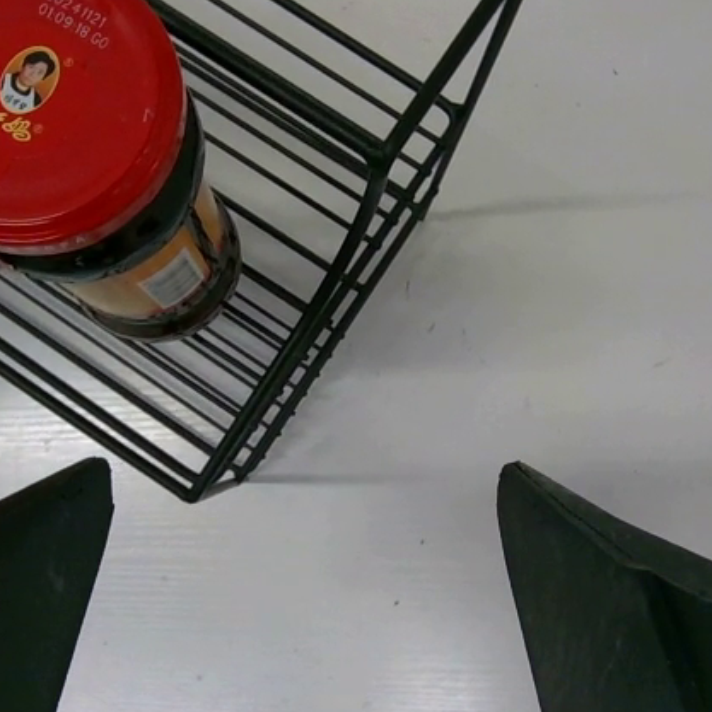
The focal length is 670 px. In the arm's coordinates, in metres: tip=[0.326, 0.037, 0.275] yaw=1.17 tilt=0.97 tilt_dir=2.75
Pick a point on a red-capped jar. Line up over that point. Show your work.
Red-capped jar: pixel (36, 122)
Where the gripper would land: (327, 465)
Gap right in the image: about -0.055 m
Gap up in the image: about 0.074 m
Image right, in the arm's axes = (cos(yaw), sin(yaw)) = (cos(1.17), sin(1.17)) = (0.390, 0.921)
Image up, in the arm's axes = (-sin(yaw), cos(yaw)) = (-0.921, 0.390)
Move = gap right * image right + gap up * image up = -0.055 * (0.390, 0.921) + 0.074 * (-0.921, 0.390) = (-0.090, -0.022) m
New position = tip + move = (0.326, 0.037) + (-0.090, -0.022) = (0.236, 0.015) m
Distance to move = sqrt((-0.090)^2 + (-0.022)^2) = 0.093 m
Lined up already (within 0.02 m)? 0.093 >= 0.02, so no
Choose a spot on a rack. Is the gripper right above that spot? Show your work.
Rack: pixel (200, 410)
Where the gripper would land: (327, 465)
Gap right in the image: about -0.077 m
Gap up in the image: about 0.034 m
Image right, in the arm's axes = (cos(yaw), sin(yaw)) = (cos(1.17), sin(1.17)) = (0.390, 0.921)
Image up, in the arm's axes = (-sin(yaw), cos(yaw)) = (-0.921, 0.390)
Move = gap right * image right + gap up * image up = -0.077 * (0.390, 0.921) + 0.034 * (-0.921, 0.390) = (-0.061, -0.058) m
New position = tip + move = (0.326, 0.037) + (-0.061, -0.058) = (0.265, -0.021) m
Distance to move = sqrt((-0.061)^2 + (-0.058)^2) = 0.084 m
Lined up (within 0.02 m)? 0.084 >= 0.02, so no
